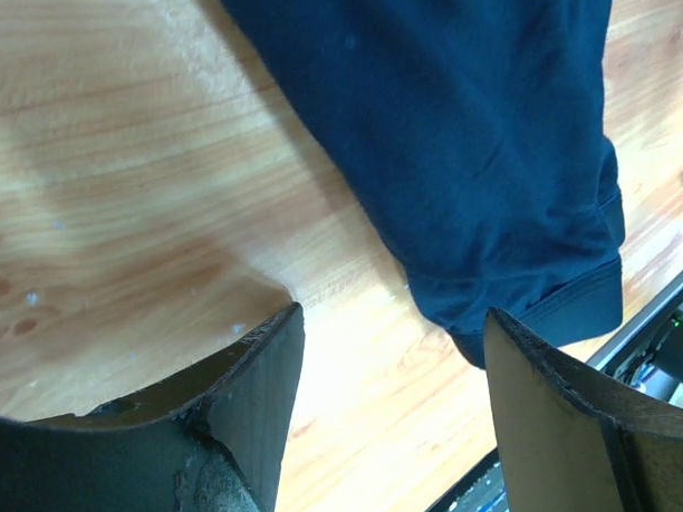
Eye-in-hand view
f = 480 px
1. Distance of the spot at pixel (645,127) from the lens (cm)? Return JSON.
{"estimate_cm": 24.0}
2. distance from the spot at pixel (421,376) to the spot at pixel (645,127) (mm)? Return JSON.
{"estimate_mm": 177}
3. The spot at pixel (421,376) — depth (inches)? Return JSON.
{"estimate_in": 8.8}
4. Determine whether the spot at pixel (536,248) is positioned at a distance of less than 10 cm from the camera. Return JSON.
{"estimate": false}
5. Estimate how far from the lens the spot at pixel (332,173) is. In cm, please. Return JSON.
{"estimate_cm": 13.6}
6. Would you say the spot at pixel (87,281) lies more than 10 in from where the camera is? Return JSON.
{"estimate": false}
